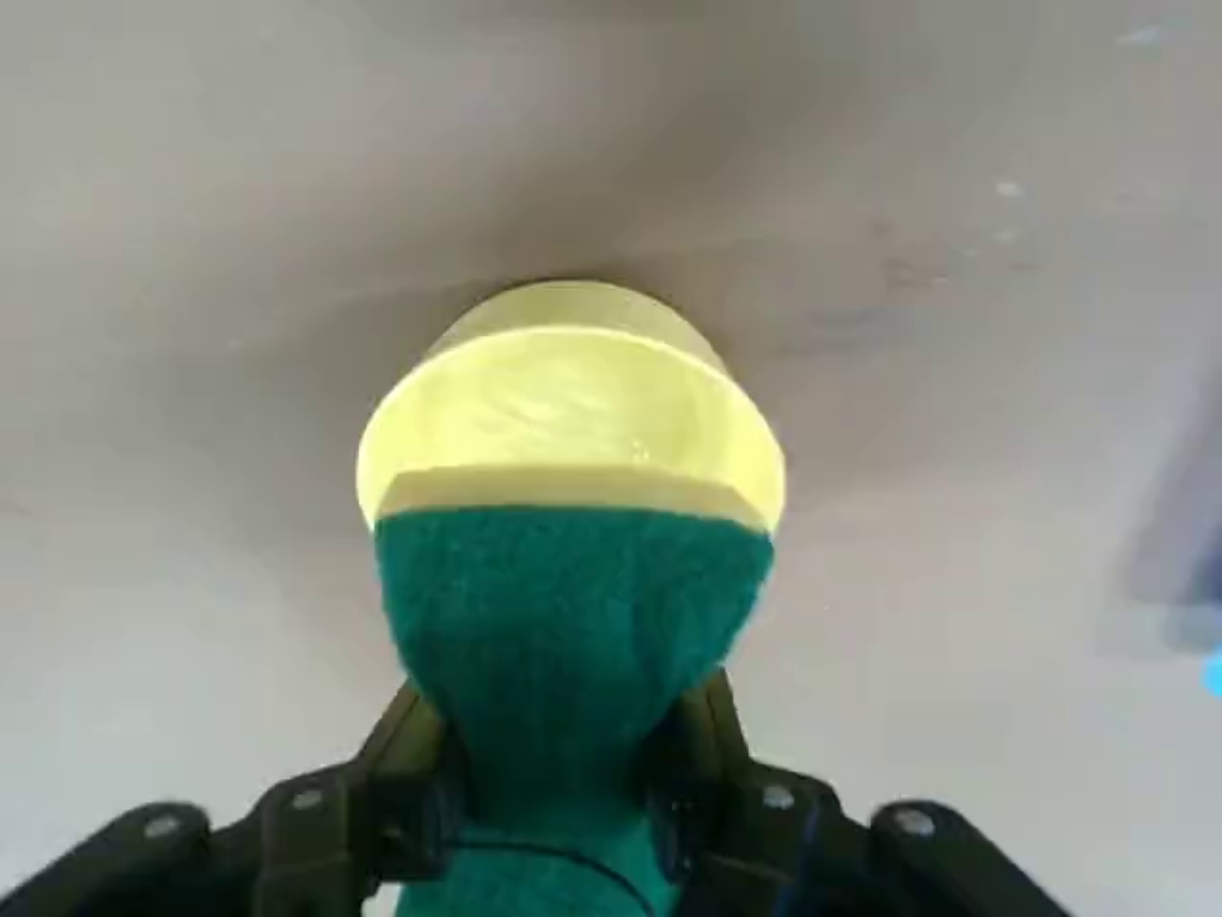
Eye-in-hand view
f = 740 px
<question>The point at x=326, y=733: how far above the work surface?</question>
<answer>It's 0.000 meters up.</answer>
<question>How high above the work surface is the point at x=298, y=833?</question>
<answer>It's 0.152 meters up.</answer>
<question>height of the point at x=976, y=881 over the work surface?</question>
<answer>Its height is 0.161 meters.</answer>
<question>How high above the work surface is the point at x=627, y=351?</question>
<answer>It's 0.045 meters up.</answer>
